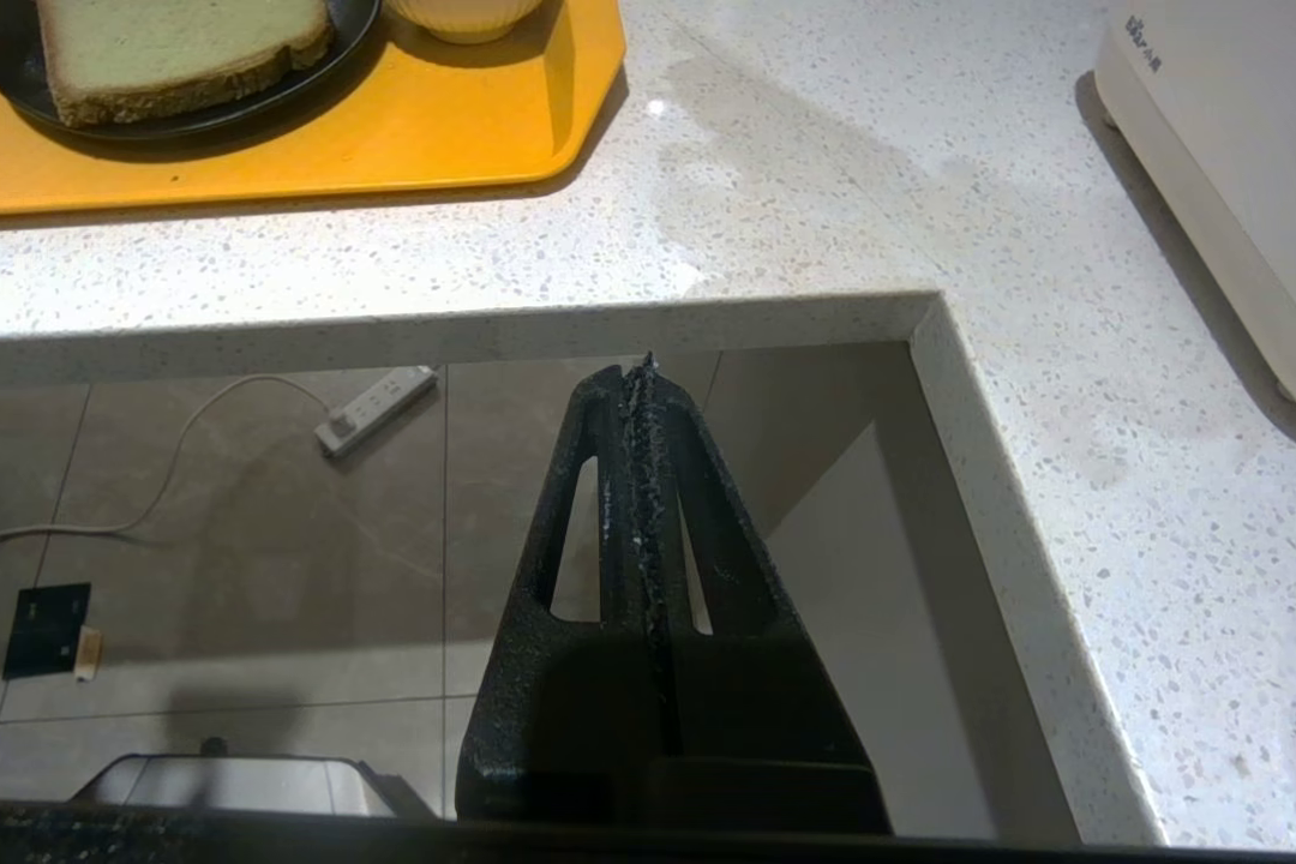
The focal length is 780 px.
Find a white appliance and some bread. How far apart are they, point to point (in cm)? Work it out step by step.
White appliance: at (1209, 61), depth ~ 30.9 cm
Bread: at (148, 58), depth ~ 35.8 cm
Difference in the image plane ~ 45.1 cm
Depth difference = 35.8 - 30.9 = 4.9 cm
Total distance = sqrt(difference in the image plane**2 + depth difference**2) = sqrt(45.1**2 + 4.9**2) = 45.4 cm
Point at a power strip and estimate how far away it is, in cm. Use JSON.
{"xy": [403, 385], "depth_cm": 125.1}
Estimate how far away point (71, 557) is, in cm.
114.9
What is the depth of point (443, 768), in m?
1.01
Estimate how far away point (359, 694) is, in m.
1.06
